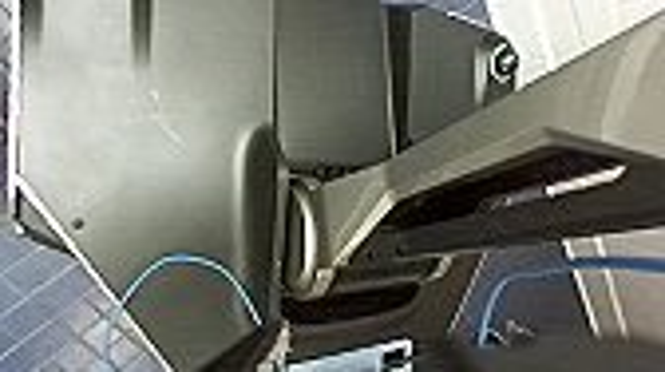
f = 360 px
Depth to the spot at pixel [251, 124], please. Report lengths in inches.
Looks like 15.4in.
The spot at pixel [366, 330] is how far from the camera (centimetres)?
46.8cm, roughly.
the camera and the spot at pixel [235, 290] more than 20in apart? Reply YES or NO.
NO.
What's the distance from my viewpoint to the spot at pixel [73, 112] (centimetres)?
31.9cm, roughly.
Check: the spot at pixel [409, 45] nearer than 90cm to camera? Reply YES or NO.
YES.
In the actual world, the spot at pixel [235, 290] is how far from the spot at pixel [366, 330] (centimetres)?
It comes to 18.4cm.
